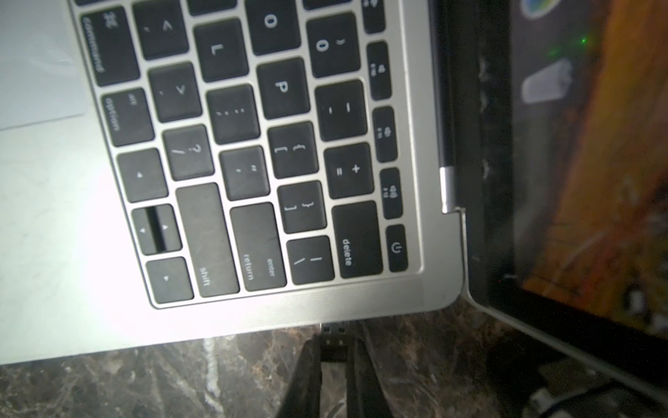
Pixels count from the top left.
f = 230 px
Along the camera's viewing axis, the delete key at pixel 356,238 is 8.0 centimeters out.
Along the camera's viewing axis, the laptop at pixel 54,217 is 8.2 centimeters out.
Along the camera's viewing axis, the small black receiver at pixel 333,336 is 9.3 centimeters out.
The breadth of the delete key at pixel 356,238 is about 1.5 centimeters.
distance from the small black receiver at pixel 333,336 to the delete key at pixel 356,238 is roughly 4.0 centimeters
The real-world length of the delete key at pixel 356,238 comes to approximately 2.4 centimeters.
